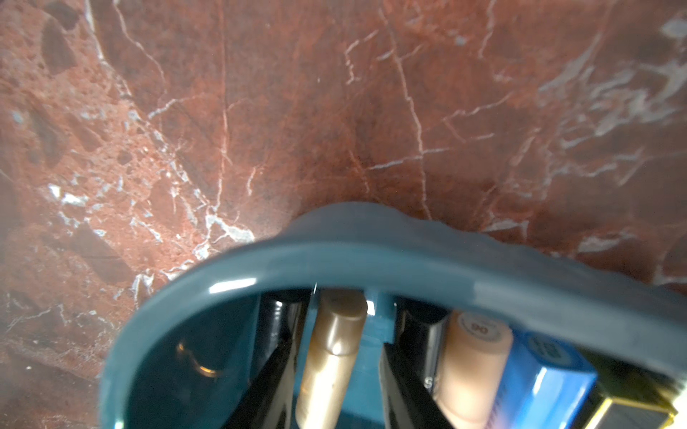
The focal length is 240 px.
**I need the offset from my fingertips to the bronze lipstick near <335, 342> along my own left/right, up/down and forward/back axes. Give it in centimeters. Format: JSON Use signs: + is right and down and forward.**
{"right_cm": -0.1, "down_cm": -0.6, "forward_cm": 0.0}

